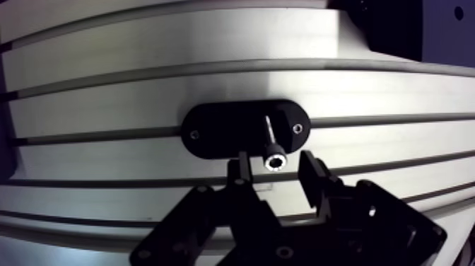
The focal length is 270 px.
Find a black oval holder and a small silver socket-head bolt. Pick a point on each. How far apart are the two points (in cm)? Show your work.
Black oval holder: at (218, 131), depth: about 21.1 cm
Small silver socket-head bolt: at (274, 159), depth: about 18.0 cm
Difference across the image: about 4.3 cm
Depth difference = 21.1 - 18.0 = 3.1 cm
Total distance = sqrt(difference across the image^2 + depth difference^2) = sqrt(4.3^2 + 3.1^2) = 5.3 cm
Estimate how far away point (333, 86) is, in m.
0.21
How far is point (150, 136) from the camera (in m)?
0.23
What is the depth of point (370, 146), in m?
0.23
